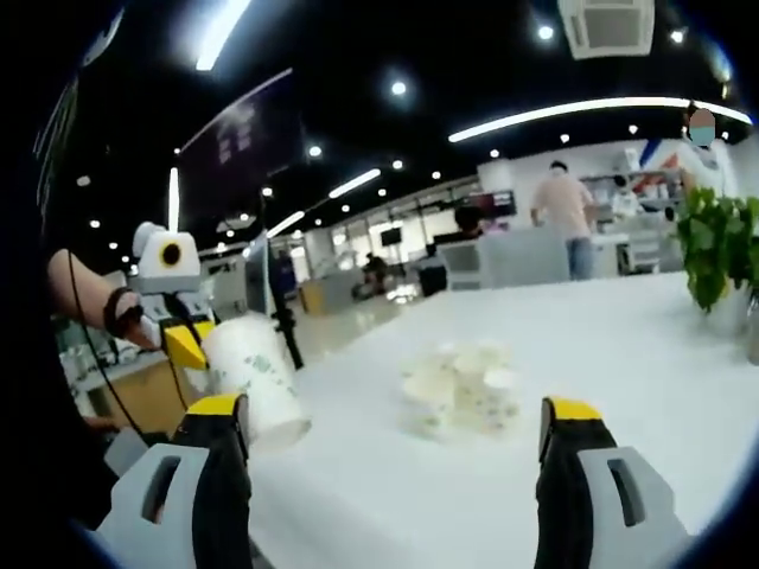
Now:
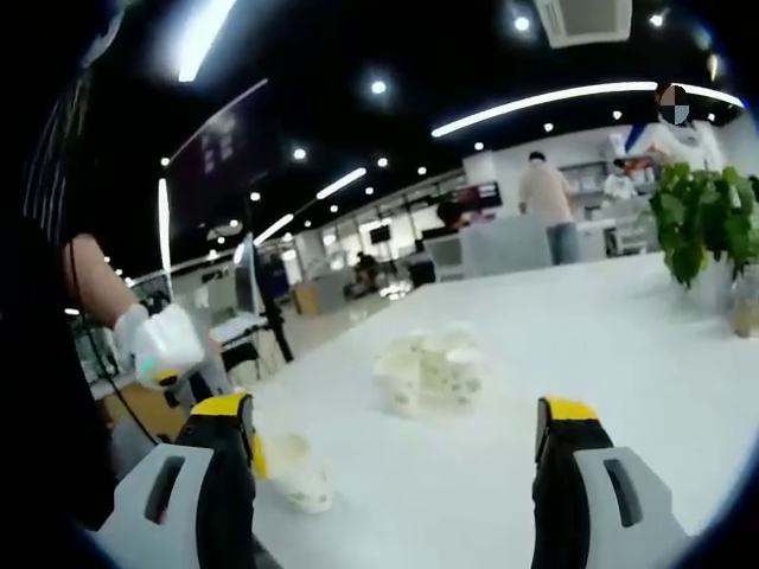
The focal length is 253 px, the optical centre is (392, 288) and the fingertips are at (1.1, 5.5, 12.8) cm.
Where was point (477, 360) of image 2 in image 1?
[518, 385]
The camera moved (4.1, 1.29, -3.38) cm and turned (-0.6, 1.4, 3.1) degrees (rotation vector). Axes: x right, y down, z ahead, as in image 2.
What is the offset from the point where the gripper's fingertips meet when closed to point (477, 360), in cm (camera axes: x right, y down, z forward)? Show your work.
Match in image 1: (518, 385)
Lens distortion: too large to triangulate
Estimated depth ≈ 30.3 cm
Right of the camera ≈ 10.9 cm
Down from the camera ≈ 9.3 cm
From the fingertips = (right, down, depth) - fingertips = (10.9, 9.3, 30.3) - (1.1, 5.5, 12.8) = (9.8, 3.8, 17.5) cm
Between the fingers? no
